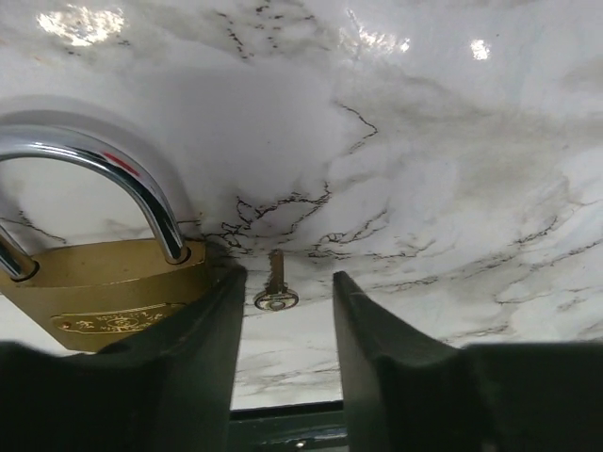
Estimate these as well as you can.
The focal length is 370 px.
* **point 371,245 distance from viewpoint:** 0.15 meters.
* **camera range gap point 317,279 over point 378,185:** 0.04 meters.
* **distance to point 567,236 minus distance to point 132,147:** 0.06 meters.
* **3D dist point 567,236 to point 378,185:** 0.10 meters.
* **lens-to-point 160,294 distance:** 0.12 meters.
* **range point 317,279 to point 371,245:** 0.03 meters.
